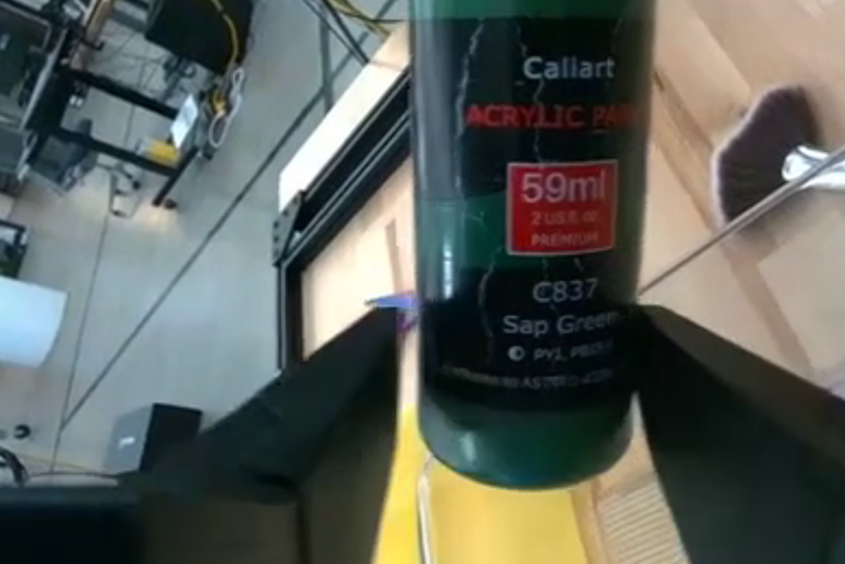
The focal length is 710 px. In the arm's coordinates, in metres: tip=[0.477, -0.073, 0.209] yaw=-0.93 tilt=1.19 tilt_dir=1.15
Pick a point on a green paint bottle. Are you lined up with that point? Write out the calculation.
Green paint bottle: pixel (530, 138)
Going straight down, the gripper lands at: (520, 332)
Offset right in the picture ≈ 0.027 m
Offset up in the picture ≈ 0.010 m
Picture right, in the arm's axes = (cos(yaw), sin(yaw)) = (cos(-0.93), sin(-0.93)) = (0.598, -0.802)
Picture up, in the arm's axes = (-sin(yaw), cos(yaw)) = (0.802, 0.598)
Move = offset right × picture right + offset up × picture up = 0.027 × (0.598, -0.802) + 0.010 × (0.802, 0.598) = (0.024, -0.016) m
Target = tip + move = (0.477, -0.073) + (0.024, -0.016) = (0.501, -0.089) m
Distance to move = √(0.024² + (-0.016)²) = 0.029 m
Lined up (within 0.02 m)? 0.029 ≥ 0.02, so no
